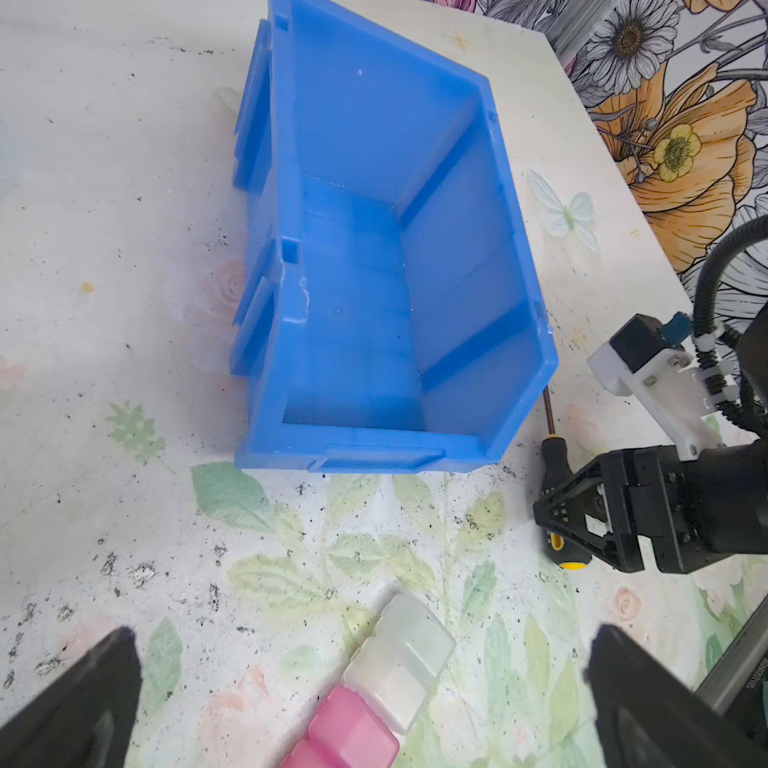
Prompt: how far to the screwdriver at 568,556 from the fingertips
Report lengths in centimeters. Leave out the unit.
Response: 26.9

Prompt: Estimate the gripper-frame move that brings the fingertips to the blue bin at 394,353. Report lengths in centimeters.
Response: 1.6 right / 3.3 down / 24.4 forward

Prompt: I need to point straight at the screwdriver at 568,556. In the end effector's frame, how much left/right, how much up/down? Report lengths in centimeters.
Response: 13.7 right / 14.9 down

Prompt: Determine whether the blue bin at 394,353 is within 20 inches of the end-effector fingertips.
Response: Yes

